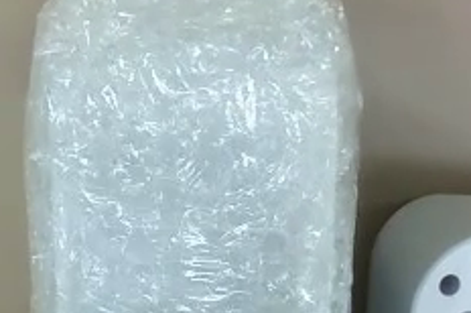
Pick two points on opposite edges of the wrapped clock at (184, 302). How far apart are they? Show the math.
Physical span ≈ 5.3 cm
Endpoints: (32, 296), (350, 310)
Apparent span = sqrt((350 - 32)^2 + (310 - 296)^2) = 318 px
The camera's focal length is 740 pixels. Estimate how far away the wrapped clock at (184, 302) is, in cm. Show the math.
Distance from the camera = focal length * physical span / apparent span = 740 * 5.3 / 318 = 12.3 cm
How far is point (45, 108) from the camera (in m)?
0.113
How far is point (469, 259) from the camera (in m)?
0.141
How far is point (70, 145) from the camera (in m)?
0.113
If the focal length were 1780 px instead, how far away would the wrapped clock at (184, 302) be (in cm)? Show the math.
Distance from the camera = focal length * physical span / apparent span = 1780 * 5.3 / 318 = 29.7 cm
